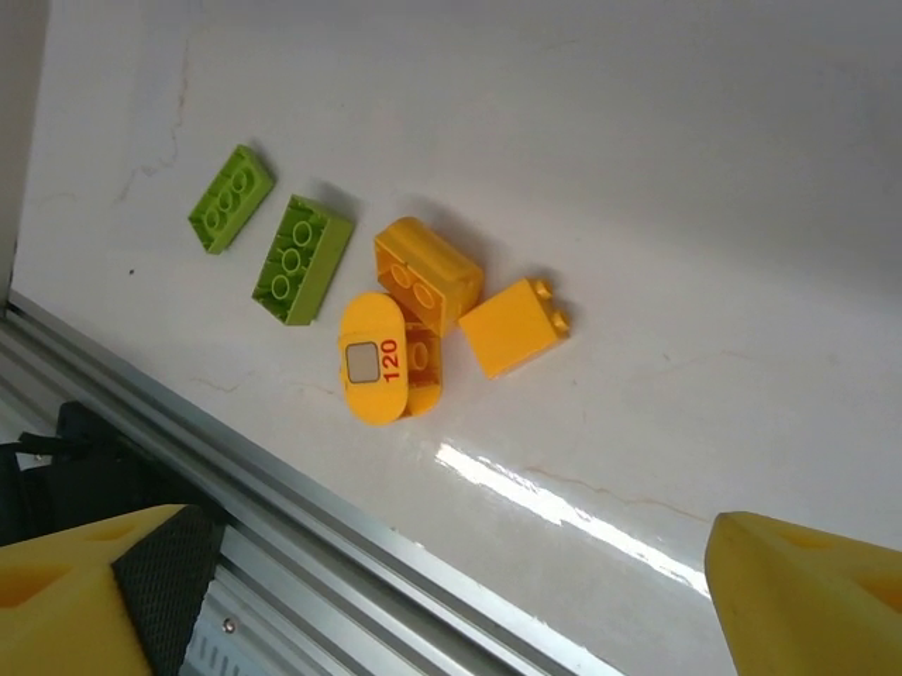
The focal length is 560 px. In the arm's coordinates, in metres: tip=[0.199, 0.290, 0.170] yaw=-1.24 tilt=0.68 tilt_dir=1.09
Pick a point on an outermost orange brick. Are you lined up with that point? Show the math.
Outermost orange brick: at (516, 327)
Going straight down, the gripper lands at: (637, 420)
Gap right in the picture ≈ -0.048 m
Gap up in the picture ≈ 0.039 m
Picture right, in the arm's axes = (cos(yaw), sin(yaw)) = (cos(-1.24), sin(-1.24)) = (0.325, -0.946)
Picture up, in the arm's axes = (-sin(yaw), cos(yaw)) = (0.946, 0.325)
Move = gap right × picture right + gap up × picture up = -0.048 × (0.325, -0.946) + 0.039 × (0.946, 0.325) = (0.021, 0.058) m
New position = tip + move = (0.199, 0.290) + (0.021, 0.058) = (0.220, 0.348) m
Distance to move = √(0.021² + 0.058²) = 0.062 m
Lined up (within 0.02 m)? 0.062 ≥ 0.02, so no
